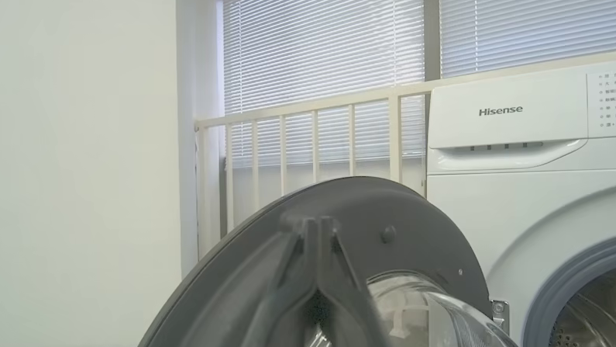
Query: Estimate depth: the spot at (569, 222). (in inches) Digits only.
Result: 18.4
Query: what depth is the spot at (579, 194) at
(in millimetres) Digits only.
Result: 459
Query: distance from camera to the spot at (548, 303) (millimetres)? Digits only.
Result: 476
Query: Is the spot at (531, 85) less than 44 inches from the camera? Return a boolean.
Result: True
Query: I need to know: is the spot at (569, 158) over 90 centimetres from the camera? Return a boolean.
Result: False
